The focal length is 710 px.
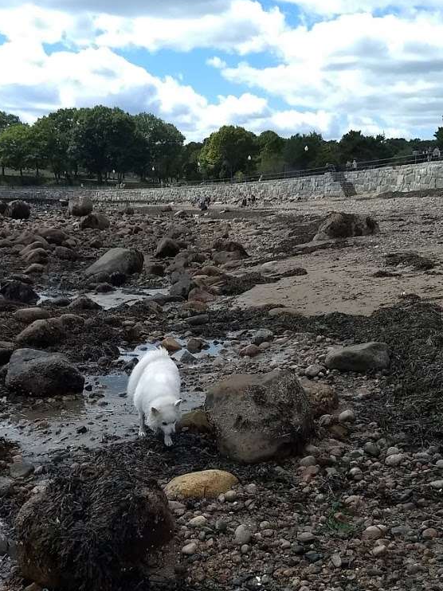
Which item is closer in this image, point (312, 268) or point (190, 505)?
point (190, 505)

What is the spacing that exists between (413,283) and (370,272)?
2074mm

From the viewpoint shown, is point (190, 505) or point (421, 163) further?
point (421, 163)

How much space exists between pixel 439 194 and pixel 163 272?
56.7ft

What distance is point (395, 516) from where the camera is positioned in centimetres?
599

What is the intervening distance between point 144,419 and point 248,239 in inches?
878

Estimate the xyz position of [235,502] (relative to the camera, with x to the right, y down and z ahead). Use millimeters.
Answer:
(132, 1928, 6502)

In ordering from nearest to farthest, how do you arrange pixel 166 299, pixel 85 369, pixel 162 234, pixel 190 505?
1. pixel 190 505
2. pixel 85 369
3. pixel 166 299
4. pixel 162 234

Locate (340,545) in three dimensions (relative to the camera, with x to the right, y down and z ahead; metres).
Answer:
(0.96, 2.02, 5.67)

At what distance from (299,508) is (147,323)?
9738 millimetres

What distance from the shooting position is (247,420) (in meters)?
7.54

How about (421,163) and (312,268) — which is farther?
(421,163)

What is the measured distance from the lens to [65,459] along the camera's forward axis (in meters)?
8.10

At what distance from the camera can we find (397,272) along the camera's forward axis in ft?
57.1

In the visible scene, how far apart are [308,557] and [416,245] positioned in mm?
16743

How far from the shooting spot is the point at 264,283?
744 inches

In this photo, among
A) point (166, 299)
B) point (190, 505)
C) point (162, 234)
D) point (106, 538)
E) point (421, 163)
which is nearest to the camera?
point (106, 538)

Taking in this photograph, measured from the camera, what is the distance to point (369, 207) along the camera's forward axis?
34920 mm

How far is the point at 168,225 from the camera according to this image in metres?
40.7

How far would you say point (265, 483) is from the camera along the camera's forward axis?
271 inches

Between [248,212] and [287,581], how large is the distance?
130 ft

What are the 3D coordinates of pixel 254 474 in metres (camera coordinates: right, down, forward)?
(0.34, 1.81, 7.10)

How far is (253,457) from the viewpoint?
733 cm
